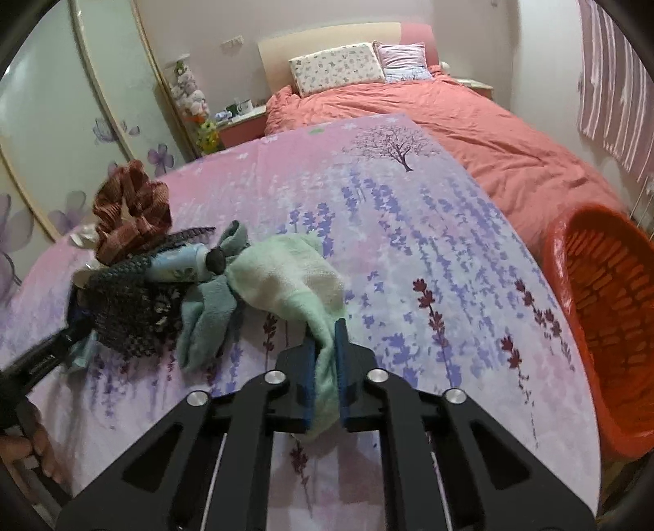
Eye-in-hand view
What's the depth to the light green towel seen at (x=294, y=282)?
roughly 115 millimetres
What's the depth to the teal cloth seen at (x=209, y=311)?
roughly 125 millimetres
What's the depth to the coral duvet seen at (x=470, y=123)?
roughly 870 millimetres
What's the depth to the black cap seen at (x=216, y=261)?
roughly 140 millimetres
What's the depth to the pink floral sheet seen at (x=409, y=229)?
roughly 170 millimetres
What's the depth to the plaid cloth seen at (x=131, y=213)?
roughly 164 millimetres
